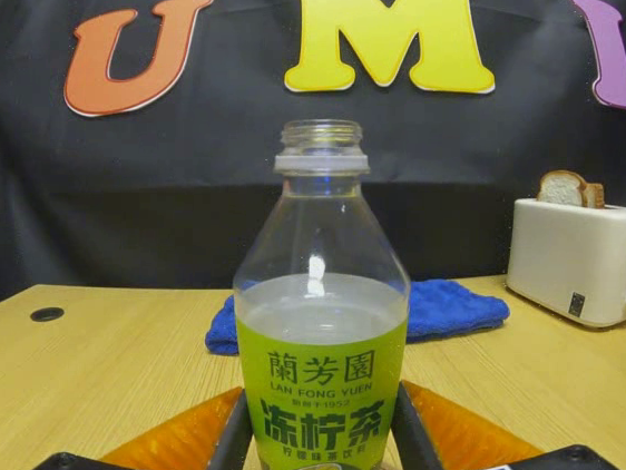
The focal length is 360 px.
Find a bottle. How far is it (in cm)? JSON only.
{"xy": [321, 326], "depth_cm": 9.7}
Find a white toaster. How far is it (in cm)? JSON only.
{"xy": [579, 260], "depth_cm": 33.5}
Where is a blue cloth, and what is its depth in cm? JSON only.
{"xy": [434, 313], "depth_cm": 35.6}
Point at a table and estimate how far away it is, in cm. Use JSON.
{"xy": [50, 382], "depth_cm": 23.9}
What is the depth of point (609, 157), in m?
0.51
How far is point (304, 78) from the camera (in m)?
0.49
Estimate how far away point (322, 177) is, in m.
0.11
